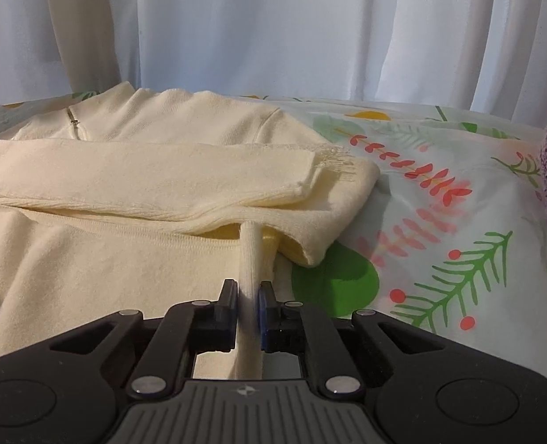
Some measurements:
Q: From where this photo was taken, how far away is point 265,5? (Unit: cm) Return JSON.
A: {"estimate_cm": 36.8}
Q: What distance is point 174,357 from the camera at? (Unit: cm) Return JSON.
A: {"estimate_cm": 6.6}
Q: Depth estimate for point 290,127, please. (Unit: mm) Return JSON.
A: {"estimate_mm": 320}
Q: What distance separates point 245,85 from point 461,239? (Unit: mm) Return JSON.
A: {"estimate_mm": 371}
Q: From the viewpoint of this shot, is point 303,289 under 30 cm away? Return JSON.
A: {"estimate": true}
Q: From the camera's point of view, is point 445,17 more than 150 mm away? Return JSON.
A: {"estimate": true}
